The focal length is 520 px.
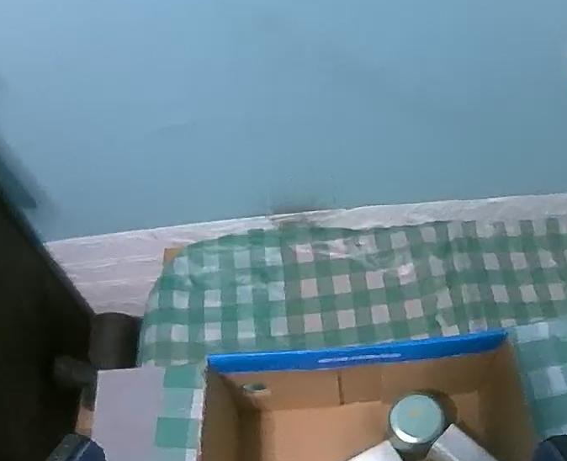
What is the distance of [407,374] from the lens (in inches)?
15.42

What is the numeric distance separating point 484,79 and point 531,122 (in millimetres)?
136

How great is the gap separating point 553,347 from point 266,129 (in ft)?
1.81

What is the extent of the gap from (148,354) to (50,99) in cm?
47.1

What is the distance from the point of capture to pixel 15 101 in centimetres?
75.1

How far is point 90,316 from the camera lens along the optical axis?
1.21 metres

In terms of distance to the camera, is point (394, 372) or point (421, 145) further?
point (421, 145)

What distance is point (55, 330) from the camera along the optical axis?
3.393 feet

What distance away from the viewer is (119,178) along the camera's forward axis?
902mm

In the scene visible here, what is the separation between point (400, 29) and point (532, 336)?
0.45 metres

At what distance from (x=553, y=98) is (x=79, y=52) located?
0.75 metres

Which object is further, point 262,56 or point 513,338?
point 262,56

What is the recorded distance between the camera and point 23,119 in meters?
0.78

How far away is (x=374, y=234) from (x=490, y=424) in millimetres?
606

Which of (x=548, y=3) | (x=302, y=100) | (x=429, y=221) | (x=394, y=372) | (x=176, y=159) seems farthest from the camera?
(x=429, y=221)

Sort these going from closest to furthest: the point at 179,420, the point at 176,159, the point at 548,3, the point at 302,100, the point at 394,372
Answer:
the point at 394,372 < the point at 179,420 < the point at 548,3 < the point at 302,100 < the point at 176,159

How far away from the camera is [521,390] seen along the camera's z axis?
32.0 centimetres

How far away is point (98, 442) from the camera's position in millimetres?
446

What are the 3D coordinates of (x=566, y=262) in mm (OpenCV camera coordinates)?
(547, 51, 895)

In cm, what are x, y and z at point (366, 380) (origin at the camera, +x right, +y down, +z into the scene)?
(6.6, 12.0, 39.8)

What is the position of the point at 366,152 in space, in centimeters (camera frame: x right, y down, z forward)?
(13.9, -13.4, 86.6)

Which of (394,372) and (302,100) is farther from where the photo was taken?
(302,100)

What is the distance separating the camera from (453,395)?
430mm
